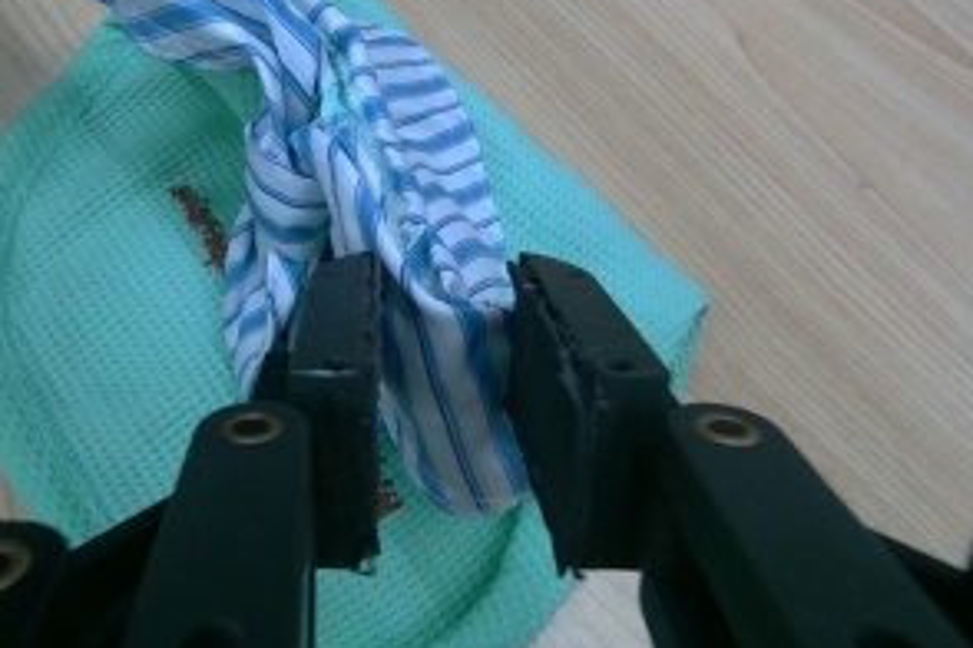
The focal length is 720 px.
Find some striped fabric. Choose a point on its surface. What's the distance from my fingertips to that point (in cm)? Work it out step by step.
Where the fingertips would meet: at (439, 309), depth ≈ 11.2 cm
Striped fabric: at (365, 176), depth ≈ 10.9 cm
Ahead = object depth − fingertip depth = 10.9 − 11.2 = -0.3 cm
Right of the fingertips ≈ -1.1 cm
Down from the fingertips ≈ -2.0 cm
Straight-line distance = √(ahead² + right² + down²) = √((-0.3)² + (-1.1)² + (-2.0)²) = 2.3 cm
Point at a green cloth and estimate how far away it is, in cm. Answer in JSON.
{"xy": [94, 371], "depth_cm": 16.5}
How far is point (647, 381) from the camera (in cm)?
7.2
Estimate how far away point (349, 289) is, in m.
0.092
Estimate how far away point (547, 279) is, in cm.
9.5
